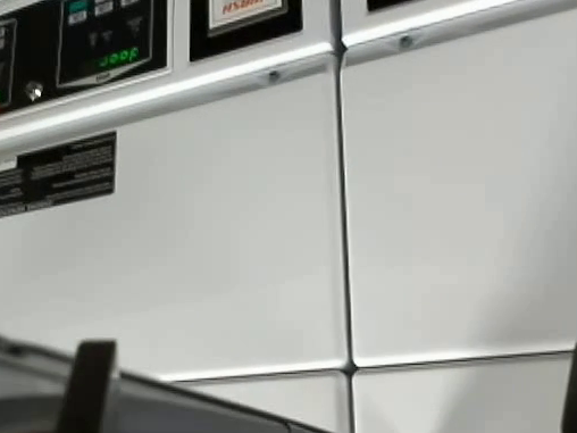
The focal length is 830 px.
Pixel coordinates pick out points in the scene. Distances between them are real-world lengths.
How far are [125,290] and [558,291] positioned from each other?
0.37 meters

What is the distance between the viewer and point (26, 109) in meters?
0.90

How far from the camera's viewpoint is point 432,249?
66.1 cm

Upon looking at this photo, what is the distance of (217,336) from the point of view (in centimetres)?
71.0

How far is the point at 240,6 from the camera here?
0.82 m

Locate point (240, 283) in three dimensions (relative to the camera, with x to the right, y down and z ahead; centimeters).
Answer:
(-4.3, 5.8, 72.1)

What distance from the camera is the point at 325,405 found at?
651 millimetres

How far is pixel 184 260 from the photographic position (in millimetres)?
752

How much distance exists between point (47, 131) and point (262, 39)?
25.9 cm

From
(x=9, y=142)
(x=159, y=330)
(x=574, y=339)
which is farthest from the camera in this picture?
(x=9, y=142)

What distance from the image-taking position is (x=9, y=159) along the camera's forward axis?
0.89 m

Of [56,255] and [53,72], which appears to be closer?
[56,255]

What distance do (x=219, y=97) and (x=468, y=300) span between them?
12.27 inches

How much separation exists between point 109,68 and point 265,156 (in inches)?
8.87

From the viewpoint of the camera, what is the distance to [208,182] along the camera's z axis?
770mm

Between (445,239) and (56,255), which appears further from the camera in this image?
(56,255)

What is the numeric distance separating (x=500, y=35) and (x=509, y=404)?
29.2cm

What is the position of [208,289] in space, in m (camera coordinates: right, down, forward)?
(-0.072, 0.064, 0.732)

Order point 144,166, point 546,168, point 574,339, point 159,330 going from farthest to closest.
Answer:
point 144,166, point 159,330, point 546,168, point 574,339

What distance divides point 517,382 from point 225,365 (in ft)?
0.76

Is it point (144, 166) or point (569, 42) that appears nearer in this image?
point (569, 42)

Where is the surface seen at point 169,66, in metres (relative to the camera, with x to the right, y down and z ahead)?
(-0.120, -0.149, 0.834)

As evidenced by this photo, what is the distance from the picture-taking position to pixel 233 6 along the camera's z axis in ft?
2.70
